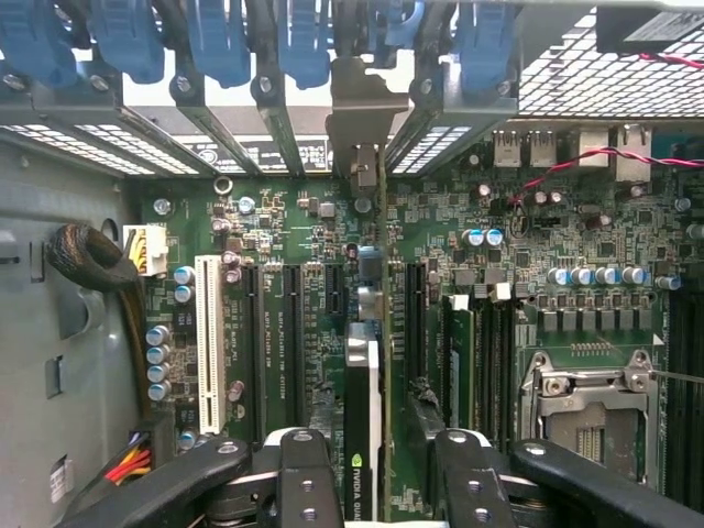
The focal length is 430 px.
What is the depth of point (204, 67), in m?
0.098
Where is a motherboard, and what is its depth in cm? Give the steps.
Position in the image: (526, 294)
Edges: (147, 358), (668, 322)
Span in the image = sqrt((668 - 147)**2 + (358 - 322)**2) = 522 px
Actual span ~ 27.2 cm
Distance = focal length * actual span / span in the image = 430 * 27.2 / 522 = 22.4 cm
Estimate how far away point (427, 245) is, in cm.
22.2
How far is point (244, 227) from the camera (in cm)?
21.8
